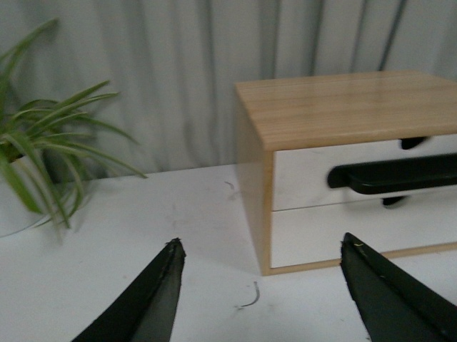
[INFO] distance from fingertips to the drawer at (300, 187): 9.2 inches
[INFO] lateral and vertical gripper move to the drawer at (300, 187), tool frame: 2.9 inches right, 4.1 inches down
